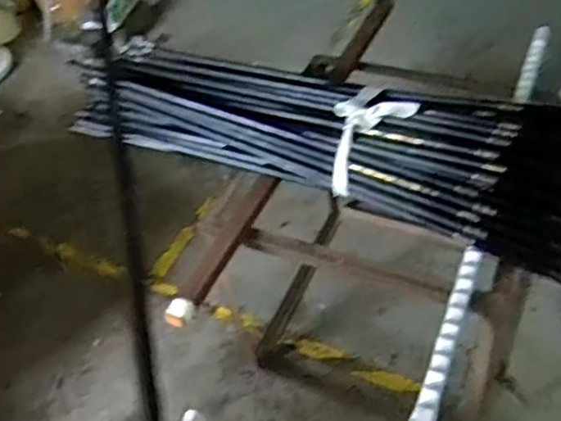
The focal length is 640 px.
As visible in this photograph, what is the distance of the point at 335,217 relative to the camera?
1.688m

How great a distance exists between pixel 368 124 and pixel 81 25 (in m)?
1.651

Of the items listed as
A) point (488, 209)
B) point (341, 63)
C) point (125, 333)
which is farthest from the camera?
point (125, 333)

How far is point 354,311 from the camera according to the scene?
1.548m

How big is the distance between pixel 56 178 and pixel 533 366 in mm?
1601

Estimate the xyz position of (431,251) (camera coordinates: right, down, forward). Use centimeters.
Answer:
(37.3, 10.0, 156.4)

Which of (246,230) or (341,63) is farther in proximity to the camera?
(341,63)

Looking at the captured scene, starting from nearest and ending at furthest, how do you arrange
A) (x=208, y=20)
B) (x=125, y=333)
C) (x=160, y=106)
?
(x=160, y=106)
(x=125, y=333)
(x=208, y=20)

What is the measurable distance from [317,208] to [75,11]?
1.282 m

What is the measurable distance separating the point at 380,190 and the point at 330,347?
1.867ft

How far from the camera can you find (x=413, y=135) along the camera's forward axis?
99.6 cm

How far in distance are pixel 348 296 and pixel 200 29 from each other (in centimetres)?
146.4

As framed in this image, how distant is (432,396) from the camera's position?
82.5 centimetres

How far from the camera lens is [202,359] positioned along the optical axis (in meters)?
1.445

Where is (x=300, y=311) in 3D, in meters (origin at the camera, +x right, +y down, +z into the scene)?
(0.049, 0.249, 1.576)

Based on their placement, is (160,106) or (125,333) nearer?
(160,106)

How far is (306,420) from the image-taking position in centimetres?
135.2

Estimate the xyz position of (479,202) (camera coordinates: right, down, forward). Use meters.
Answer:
(0.298, -0.012, 0.942)

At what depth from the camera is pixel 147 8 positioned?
233.6 cm

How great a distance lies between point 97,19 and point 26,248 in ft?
3.158

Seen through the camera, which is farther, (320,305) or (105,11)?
(105,11)

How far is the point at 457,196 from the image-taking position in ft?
3.133

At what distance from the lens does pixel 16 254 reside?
1.775 metres
